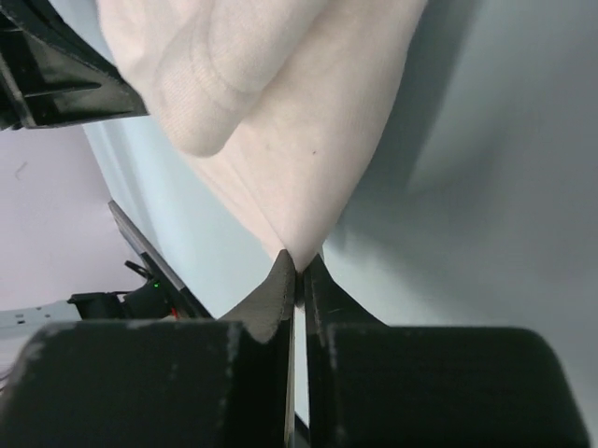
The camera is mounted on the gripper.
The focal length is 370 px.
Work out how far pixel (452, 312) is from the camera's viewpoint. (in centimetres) ~15.5 centimetres
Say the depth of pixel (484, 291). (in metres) ~0.139 metres
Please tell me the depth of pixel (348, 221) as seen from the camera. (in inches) ~7.3 inches
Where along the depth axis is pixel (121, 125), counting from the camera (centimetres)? ~46.2 centimetres
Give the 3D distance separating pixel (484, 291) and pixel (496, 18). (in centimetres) ~9.6 centimetres
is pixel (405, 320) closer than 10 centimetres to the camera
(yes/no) No
